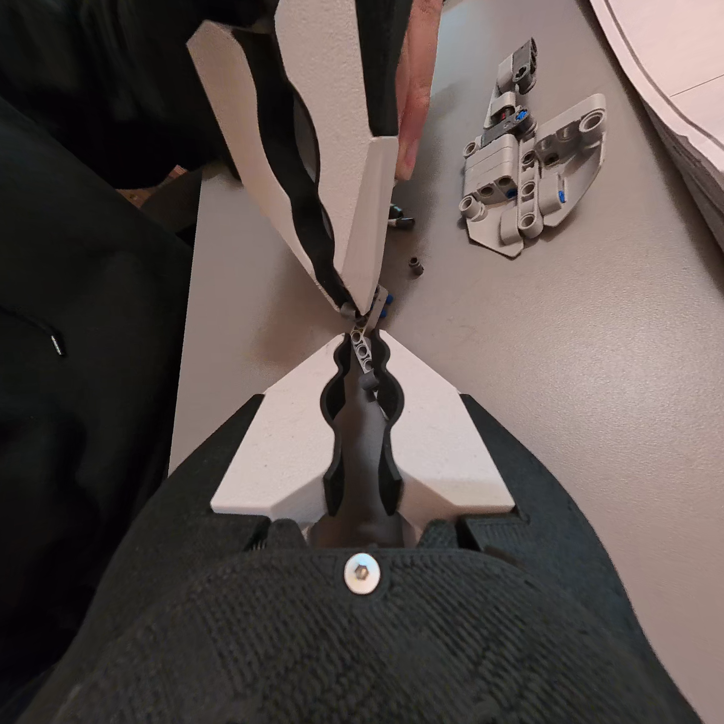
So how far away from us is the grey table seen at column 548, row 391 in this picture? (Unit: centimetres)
It's about 11.7 centimetres away.
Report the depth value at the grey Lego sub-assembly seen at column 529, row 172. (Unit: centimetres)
The depth is 13.2 centimetres.
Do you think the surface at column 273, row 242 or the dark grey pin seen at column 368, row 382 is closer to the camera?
It's the dark grey pin seen at column 368, row 382.
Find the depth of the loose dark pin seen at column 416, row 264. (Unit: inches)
About 5.8 inches.
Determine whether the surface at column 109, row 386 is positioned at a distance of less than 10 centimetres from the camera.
No
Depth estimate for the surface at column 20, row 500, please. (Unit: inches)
Around 7.0 inches.
